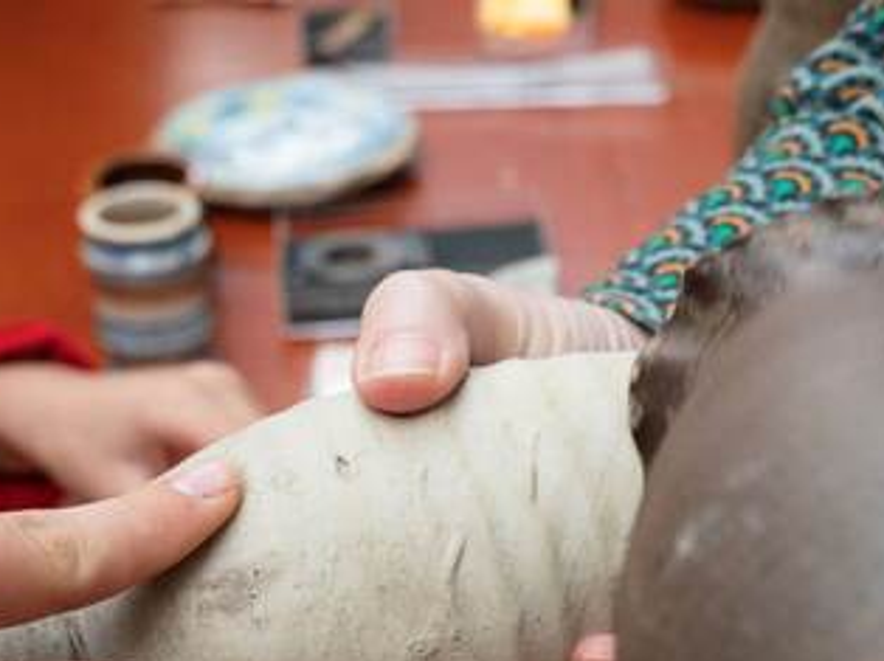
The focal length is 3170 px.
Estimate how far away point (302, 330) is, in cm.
107.1
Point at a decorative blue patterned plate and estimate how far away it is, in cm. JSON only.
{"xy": [288, 139], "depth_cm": 118.6}
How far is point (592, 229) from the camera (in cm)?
114.0
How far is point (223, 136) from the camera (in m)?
1.187
